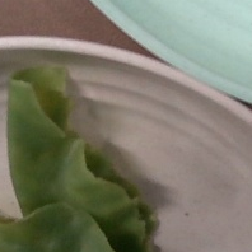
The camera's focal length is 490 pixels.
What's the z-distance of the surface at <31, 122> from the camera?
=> 13.7 centimetres
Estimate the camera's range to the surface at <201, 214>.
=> 15.1 centimetres
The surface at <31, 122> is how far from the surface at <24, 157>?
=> 1.1 centimetres
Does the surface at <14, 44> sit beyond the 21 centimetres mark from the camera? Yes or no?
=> no
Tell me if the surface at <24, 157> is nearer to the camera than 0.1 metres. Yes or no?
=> no
